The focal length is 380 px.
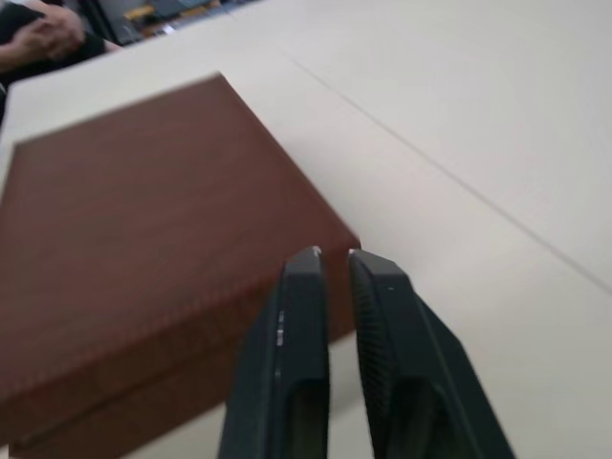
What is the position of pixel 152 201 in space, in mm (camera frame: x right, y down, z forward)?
(-80, -13, 194)

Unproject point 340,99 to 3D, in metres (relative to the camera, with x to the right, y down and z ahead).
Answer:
(0.037, -0.137, 0.401)

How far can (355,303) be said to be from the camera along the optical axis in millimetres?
83

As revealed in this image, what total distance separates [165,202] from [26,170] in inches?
4.83

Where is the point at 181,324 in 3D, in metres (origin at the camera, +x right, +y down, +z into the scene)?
(-0.046, 0.036, 0.137)

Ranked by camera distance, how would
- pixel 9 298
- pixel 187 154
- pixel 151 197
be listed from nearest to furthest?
pixel 9 298, pixel 151 197, pixel 187 154

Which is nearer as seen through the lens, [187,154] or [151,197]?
[151,197]

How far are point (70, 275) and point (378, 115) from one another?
29.6 cm

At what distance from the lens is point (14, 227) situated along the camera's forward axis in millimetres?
192

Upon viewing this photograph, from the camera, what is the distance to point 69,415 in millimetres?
136

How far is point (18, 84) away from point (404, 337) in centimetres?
101.7

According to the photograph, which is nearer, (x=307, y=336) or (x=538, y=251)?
(x=307, y=336)

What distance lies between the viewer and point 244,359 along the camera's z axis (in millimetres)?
64

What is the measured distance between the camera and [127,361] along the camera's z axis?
13.5cm

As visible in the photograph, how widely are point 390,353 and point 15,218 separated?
0.22 m

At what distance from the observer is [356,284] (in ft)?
0.27

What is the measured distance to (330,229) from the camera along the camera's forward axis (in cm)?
16.1

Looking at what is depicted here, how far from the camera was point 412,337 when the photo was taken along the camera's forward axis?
0.06 m

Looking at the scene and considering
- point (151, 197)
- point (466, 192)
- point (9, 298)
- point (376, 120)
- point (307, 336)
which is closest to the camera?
point (307, 336)

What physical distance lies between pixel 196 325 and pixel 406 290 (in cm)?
9.4

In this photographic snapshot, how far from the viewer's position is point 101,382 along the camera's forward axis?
134 millimetres

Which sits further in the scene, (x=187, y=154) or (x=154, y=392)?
(x=187, y=154)

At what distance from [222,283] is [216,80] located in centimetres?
21.6
